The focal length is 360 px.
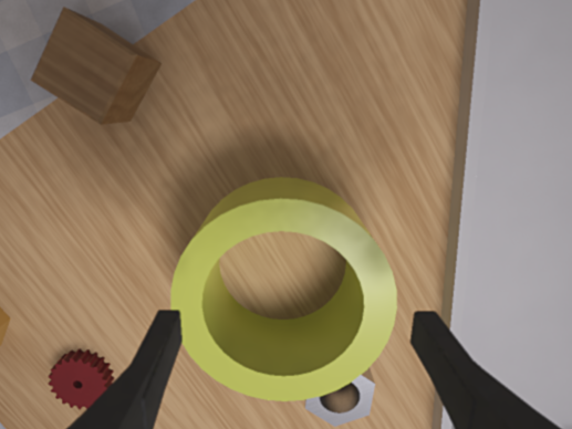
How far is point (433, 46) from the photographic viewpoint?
0.593 feet

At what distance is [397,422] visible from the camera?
25.1 cm

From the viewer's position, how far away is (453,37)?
0.589 ft

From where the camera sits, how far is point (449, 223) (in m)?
0.208

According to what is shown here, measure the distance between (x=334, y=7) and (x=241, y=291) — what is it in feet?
0.546

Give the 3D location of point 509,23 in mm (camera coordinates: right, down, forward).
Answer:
(109, -94, 175)

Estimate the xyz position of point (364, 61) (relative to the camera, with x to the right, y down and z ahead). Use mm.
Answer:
(40, -79, 182)

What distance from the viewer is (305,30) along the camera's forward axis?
0.177 metres

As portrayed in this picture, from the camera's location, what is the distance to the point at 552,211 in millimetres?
204

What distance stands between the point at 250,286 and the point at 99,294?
9.6 centimetres

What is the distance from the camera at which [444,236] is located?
0.211 metres

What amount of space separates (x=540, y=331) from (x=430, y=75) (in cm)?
16.7

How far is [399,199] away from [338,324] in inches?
3.04

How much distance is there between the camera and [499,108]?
0.615 feet
